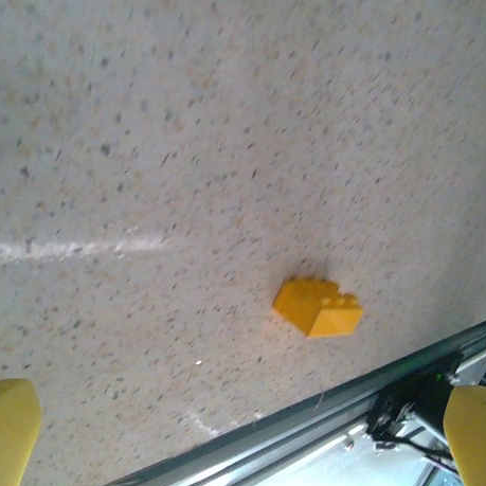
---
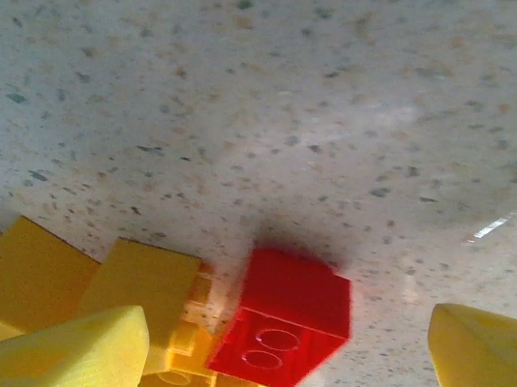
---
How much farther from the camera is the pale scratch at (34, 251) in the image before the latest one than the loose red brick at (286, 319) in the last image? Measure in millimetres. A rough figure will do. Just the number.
50
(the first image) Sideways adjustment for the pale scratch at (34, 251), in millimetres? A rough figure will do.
left 75
